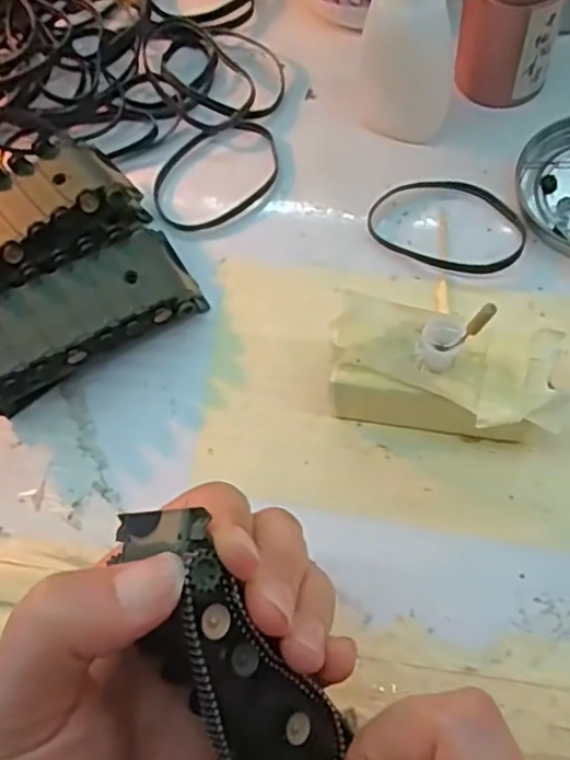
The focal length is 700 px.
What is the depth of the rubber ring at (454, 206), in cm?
31.6
